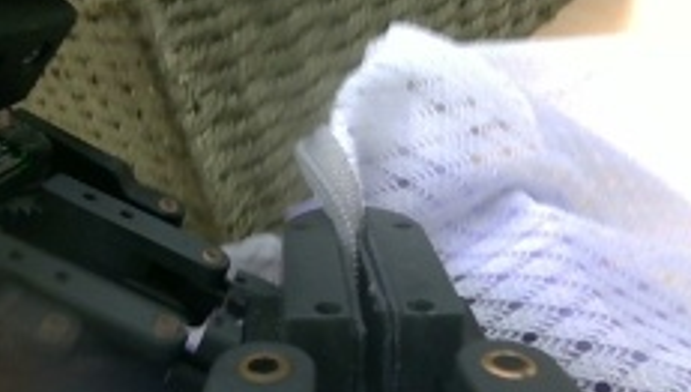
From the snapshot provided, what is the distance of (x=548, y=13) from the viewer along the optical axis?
36.9cm

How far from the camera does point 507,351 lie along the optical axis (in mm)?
72

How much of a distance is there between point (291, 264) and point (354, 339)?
17 millimetres

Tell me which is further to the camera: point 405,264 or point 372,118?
point 372,118

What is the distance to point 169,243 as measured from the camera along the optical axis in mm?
157

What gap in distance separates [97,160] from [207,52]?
2.42 inches

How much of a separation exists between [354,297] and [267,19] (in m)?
0.16

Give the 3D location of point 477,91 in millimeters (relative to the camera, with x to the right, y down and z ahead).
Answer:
(35, -28, 183)

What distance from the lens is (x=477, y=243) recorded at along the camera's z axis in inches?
6.83

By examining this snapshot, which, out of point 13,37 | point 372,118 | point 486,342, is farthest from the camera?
point 372,118

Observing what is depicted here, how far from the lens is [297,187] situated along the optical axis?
26.2 cm

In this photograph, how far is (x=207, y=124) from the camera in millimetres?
218

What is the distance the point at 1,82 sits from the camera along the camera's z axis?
129 mm

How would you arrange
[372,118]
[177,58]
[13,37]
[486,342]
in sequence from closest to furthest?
[486,342] < [13,37] < [372,118] < [177,58]

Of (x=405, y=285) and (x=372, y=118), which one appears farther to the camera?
(x=372, y=118)

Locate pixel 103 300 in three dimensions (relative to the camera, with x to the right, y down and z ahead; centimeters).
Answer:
(-5.0, 2.2, 13.0)

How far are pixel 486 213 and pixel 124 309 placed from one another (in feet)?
0.32

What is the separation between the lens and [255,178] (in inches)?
9.59

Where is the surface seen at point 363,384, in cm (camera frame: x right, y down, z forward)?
(0.2, 2.4, 8.4)

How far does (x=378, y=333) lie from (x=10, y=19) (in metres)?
0.09

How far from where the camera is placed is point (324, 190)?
11.9cm

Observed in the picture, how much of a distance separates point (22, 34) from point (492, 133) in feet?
0.39

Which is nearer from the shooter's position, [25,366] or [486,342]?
[486,342]
